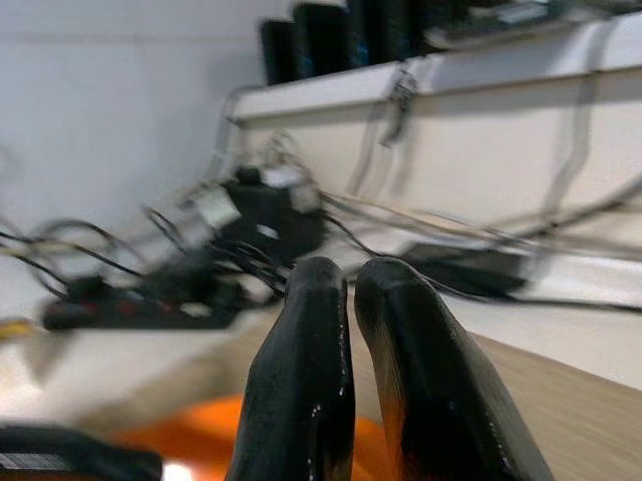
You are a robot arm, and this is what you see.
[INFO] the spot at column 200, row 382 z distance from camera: 34 cm.
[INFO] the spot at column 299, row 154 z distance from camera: 64 cm.
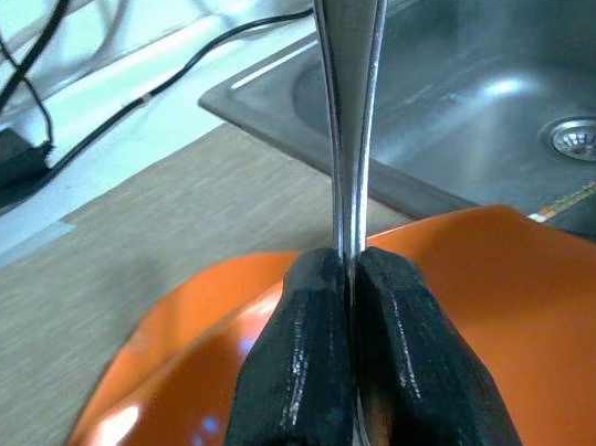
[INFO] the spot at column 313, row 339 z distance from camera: 7 cm.
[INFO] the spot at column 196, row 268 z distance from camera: 26 cm.
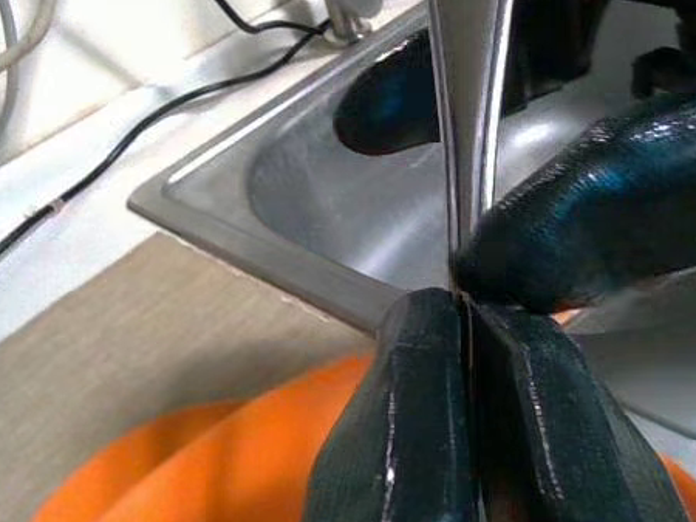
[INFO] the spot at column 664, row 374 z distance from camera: 23 cm.
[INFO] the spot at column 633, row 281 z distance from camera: 9 cm.
